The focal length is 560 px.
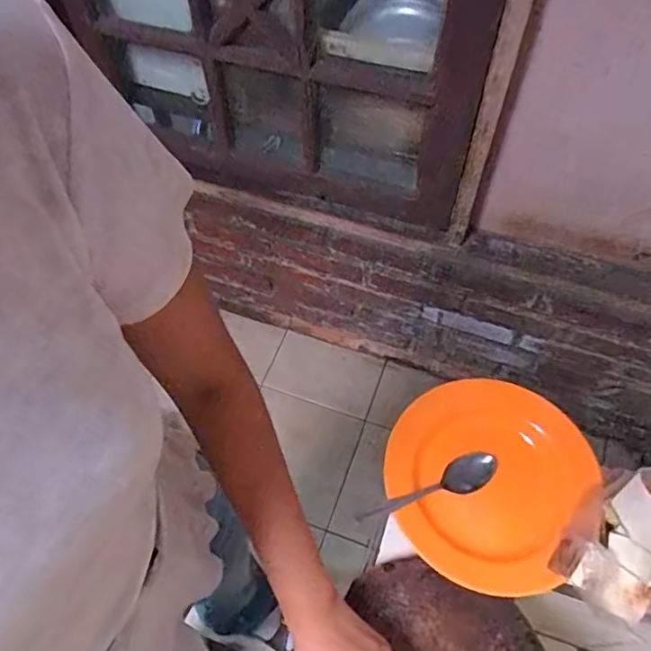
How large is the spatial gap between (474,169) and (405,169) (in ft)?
0.442

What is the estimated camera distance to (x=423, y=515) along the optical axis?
55.8cm

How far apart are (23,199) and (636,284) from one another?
3.577ft

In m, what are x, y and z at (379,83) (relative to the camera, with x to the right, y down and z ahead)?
(0.091, -0.407, 0.937)

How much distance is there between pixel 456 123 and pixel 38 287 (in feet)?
2.770

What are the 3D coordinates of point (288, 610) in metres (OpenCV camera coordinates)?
(-0.029, 0.220, 0.431)

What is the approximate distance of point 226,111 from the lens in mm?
1104

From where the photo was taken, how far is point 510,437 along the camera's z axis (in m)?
0.593

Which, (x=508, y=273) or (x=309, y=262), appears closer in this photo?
(x=508, y=273)

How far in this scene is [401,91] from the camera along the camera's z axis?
931 mm

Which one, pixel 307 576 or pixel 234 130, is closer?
pixel 307 576

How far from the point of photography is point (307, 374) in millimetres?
1484

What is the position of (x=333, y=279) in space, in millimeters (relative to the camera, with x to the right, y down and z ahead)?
(18, -108, 1300)

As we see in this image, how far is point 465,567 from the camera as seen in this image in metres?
0.527

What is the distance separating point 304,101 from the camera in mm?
1040

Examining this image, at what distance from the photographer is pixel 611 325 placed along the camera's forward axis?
108.5 centimetres

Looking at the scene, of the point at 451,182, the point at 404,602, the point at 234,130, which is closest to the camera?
the point at 404,602

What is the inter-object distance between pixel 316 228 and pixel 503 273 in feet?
1.306

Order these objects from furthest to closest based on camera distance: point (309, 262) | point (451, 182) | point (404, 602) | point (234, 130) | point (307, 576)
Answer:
point (309, 262) → point (234, 130) → point (451, 182) → point (404, 602) → point (307, 576)

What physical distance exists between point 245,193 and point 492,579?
91.7 cm

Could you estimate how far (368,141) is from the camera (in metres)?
1.046

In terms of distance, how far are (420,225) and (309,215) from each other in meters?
0.240
